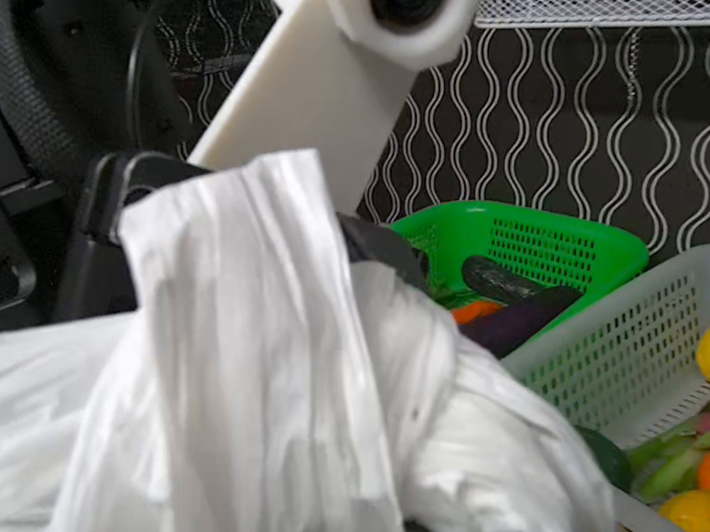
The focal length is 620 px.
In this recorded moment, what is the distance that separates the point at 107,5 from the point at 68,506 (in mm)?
164

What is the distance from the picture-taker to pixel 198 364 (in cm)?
9.0

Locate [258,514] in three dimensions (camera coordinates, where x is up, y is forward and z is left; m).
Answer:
(-0.034, 0.089, 0.014)

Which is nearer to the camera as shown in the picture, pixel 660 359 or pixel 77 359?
pixel 77 359

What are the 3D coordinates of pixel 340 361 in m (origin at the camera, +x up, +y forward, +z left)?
(-0.014, 0.096, 0.003)

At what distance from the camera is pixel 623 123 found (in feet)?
2.048

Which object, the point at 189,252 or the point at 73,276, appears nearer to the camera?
the point at 189,252

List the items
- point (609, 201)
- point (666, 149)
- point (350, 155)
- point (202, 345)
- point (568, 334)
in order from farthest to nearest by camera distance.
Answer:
point (609, 201), point (666, 149), point (568, 334), point (350, 155), point (202, 345)

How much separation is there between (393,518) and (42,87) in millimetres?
160

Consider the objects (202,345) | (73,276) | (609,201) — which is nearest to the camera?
(202,345)

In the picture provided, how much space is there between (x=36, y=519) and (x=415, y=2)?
125mm

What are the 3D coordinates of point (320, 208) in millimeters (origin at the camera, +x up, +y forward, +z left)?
(9, 101, 6)

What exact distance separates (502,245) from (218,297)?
686mm

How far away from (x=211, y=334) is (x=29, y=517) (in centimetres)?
3.7

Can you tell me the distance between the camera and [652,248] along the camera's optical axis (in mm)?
636

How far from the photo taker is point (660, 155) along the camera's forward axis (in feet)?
1.990

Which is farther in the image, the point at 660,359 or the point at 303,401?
the point at 660,359

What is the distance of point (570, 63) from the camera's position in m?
0.647

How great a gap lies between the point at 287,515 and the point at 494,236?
0.690 metres

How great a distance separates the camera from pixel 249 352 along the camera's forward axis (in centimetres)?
9.3

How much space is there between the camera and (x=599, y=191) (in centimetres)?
66.3

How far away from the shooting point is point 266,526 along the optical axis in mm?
89

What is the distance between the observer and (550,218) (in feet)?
2.274
